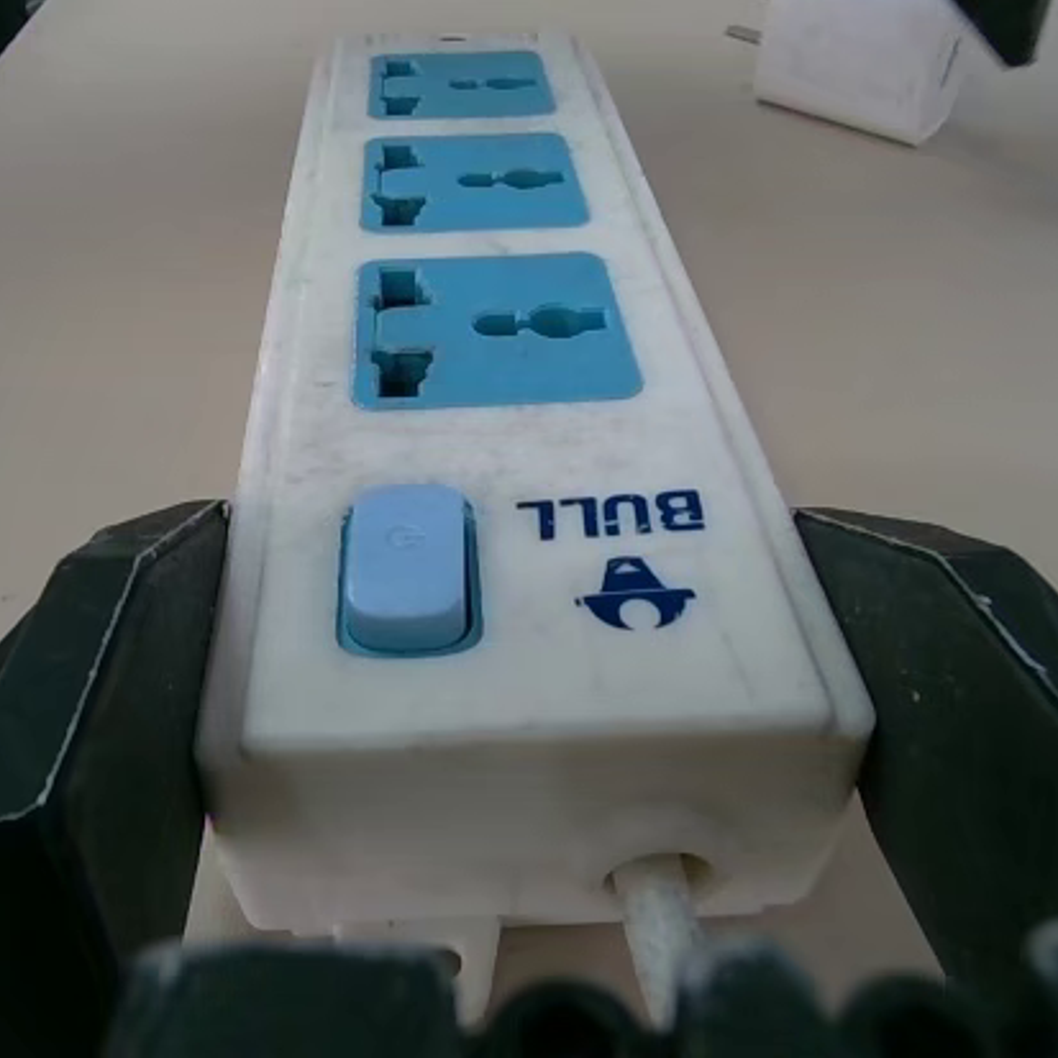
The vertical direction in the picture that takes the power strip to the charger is up.
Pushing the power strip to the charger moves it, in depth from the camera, farther
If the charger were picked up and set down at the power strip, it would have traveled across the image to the left.
